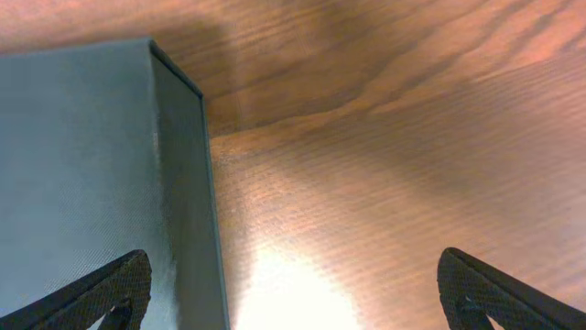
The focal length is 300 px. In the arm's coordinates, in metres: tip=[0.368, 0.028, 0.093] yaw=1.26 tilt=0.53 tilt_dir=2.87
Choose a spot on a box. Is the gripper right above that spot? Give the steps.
Box: pixel (81, 183)
Where the gripper would land: (293, 232)
Gap right in the picture: about -0.089 m
Gap up in the picture: about 0.028 m
Picture right, in the arm's axes = (cos(yaw), sin(yaw)) = (cos(1.26), sin(1.26)) = (0.306, 0.952)
Picture up, in the arm's axes = (-sin(yaw), cos(yaw)) = (-0.952, 0.306)
Move = gap right * picture right + gap up * picture up = -0.089 * (0.306, 0.952) + 0.028 * (-0.952, 0.306) = (-0.054, -0.076) m
Target = tip + move = (0.368, 0.028) + (-0.054, -0.076) = (0.314, -0.048) m
Length of the move = sqrt((-0.054)^2 + (-0.076)^2) = 0.093 m
Lined up (within 0.02 m)? 0.093 >= 0.02, so no
